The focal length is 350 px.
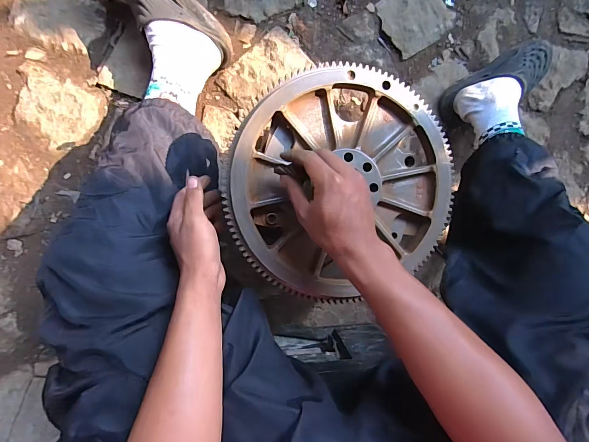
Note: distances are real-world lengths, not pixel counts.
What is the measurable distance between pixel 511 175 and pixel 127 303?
1.946 feet

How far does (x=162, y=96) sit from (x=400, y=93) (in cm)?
38.3

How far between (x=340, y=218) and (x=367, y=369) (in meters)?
0.250

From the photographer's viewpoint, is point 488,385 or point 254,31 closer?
point 488,385

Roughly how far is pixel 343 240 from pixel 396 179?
0.168 metres

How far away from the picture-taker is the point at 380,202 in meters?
0.473

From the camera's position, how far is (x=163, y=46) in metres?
0.612

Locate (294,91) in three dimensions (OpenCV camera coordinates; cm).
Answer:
(0.1, -16.4, 43.8)

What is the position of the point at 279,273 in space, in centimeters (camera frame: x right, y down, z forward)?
(-1.9, 7.0, 46.0)

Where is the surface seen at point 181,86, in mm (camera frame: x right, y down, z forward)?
(-191, -230, 606)

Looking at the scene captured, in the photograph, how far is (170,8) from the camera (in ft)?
2.002

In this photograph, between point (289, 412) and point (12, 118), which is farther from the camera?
point (12, 118)

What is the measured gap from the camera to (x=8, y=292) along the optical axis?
671 mm

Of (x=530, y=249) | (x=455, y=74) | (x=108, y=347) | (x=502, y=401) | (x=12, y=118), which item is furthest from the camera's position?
(x=455, y=74)

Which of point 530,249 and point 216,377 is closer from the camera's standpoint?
point 216,377

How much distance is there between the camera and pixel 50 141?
2.229 feet

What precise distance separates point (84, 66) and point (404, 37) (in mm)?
655

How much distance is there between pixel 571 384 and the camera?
0.378m

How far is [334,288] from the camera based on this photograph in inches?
18.36

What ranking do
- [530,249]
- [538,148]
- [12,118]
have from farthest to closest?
[12,118] > [538,148] > [530,249]

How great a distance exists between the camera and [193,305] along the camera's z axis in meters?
0.375

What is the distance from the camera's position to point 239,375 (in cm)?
39.1

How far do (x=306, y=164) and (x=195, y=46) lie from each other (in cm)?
40.3
